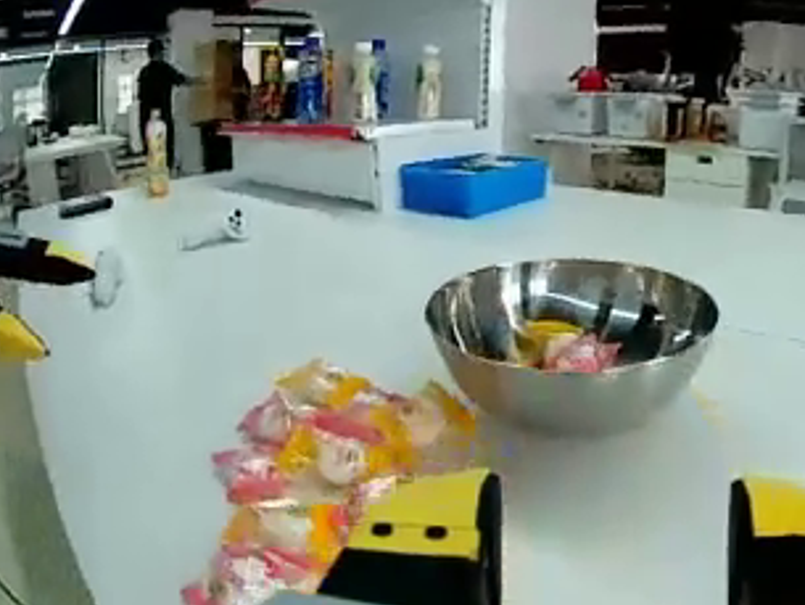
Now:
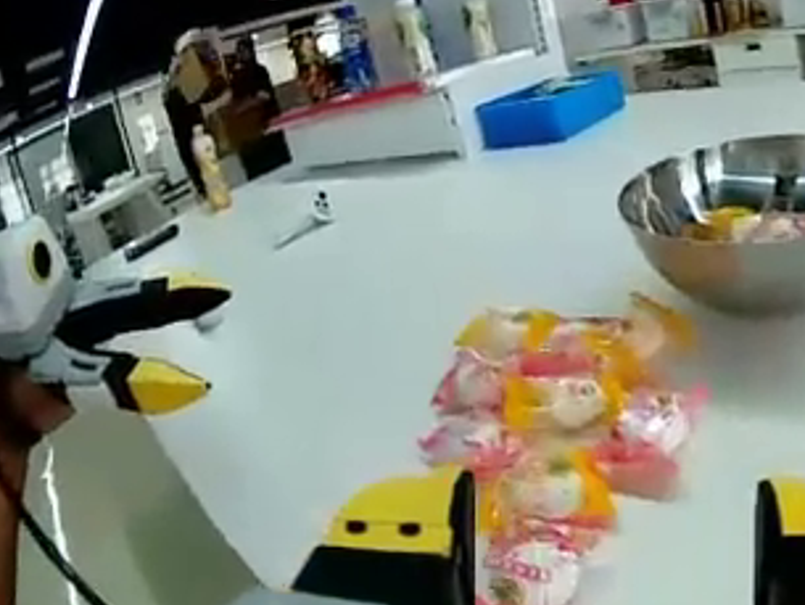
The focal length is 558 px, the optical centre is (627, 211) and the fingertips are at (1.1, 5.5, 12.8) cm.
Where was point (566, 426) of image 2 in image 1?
[329, 481]
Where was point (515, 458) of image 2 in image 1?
[276, 493]
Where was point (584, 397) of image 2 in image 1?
[346, 461]
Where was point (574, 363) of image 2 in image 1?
[354, 429]
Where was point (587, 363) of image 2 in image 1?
[365, 432]
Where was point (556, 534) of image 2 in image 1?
[268, 561]
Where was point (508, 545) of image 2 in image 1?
[229, 556]
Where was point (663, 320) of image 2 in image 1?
[450, 414]
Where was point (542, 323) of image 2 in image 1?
[349, 387]
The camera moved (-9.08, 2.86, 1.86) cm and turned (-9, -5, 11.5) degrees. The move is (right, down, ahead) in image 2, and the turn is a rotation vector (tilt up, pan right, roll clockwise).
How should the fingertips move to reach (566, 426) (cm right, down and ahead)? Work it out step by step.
Same point in image 1: (329, 481)
Lens distortion: too large to triangulate
Depth by eye ≈ 28.8 cm
Right of the camera ≈ -3.4 cm
Down from the camera ≈ 11.8 cm
From the fingertips = (right, down, depth) - fingertips = (-3.4, 11.8, 28.8) - (1.1, 5.5, 12.8) = (-4.5, 6.3, 16.0) cm
Is that point where the fingertips would close? no
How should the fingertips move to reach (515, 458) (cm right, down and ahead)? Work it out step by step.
Same point in image 1: (276, 493)
Lens distortion: too large to triangulate
Depth by eye ≈ 26.0 cm
Right of the camera ≈ -5.7 cm
Down from the camera ≈ 12.6 cm
From the fingertips = (right, down, depth) - fingertips = (-5.7, 12.6, 26.0) - (1.1, 5.5, 12.8) = (-6.8, 7.1, 13.2) cm
Is that point where the fingertips would close? no
